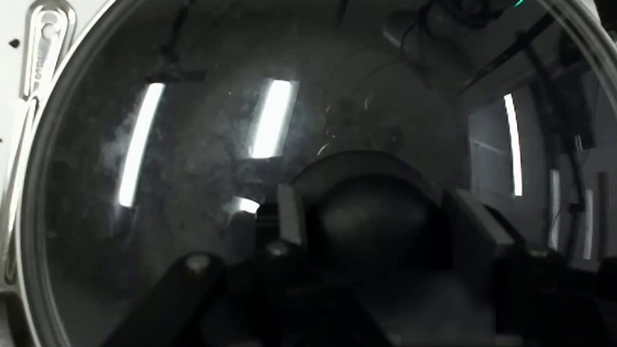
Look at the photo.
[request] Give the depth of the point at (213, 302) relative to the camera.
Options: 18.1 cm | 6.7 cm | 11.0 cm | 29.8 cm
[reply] 11.0 cm
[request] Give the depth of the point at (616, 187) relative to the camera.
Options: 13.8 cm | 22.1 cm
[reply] 22.1 cm
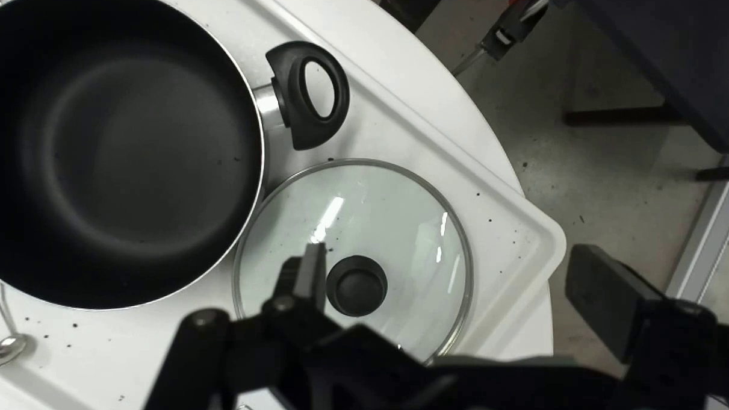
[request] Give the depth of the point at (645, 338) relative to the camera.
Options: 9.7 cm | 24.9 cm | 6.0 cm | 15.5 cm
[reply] 9.7 cm
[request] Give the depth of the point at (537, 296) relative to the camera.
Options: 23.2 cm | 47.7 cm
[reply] 47.7 cm
